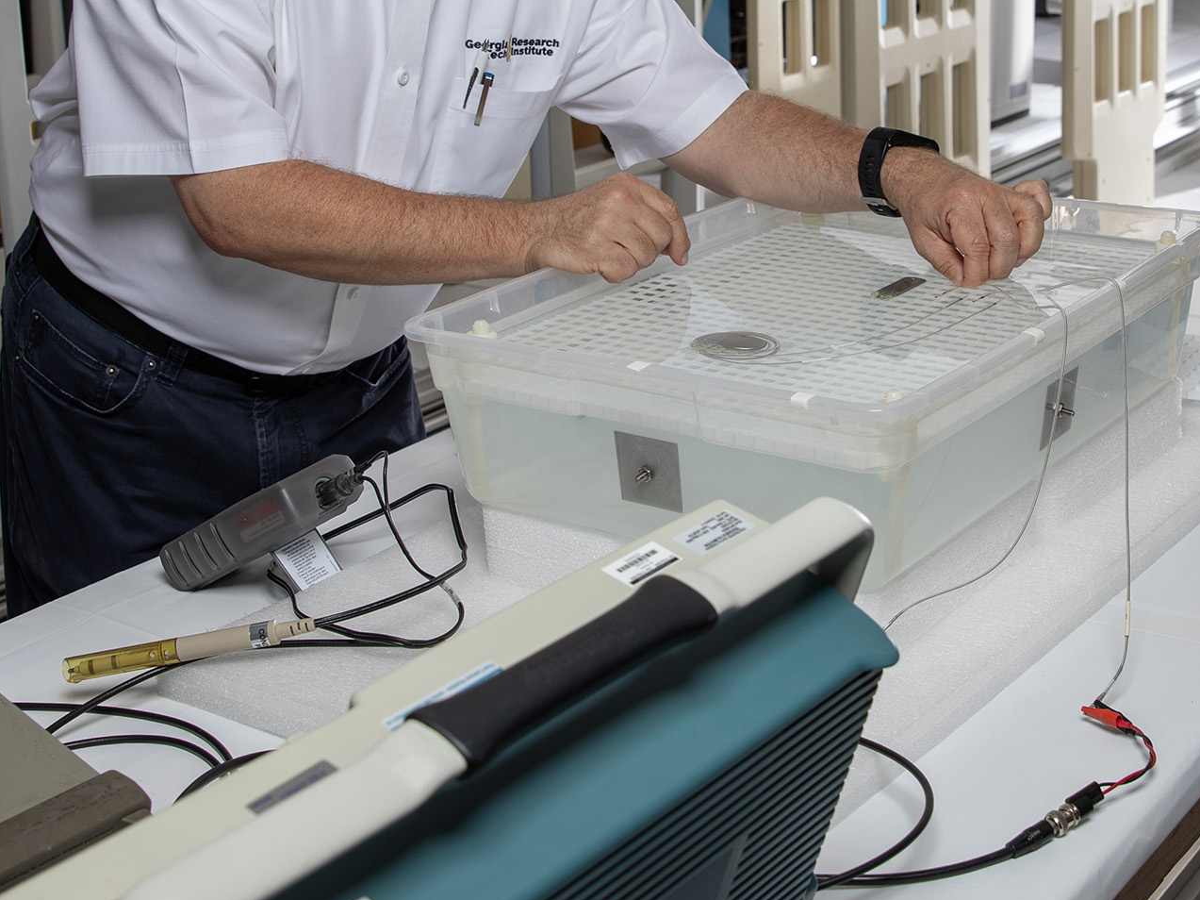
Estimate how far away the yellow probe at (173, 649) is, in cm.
125.1
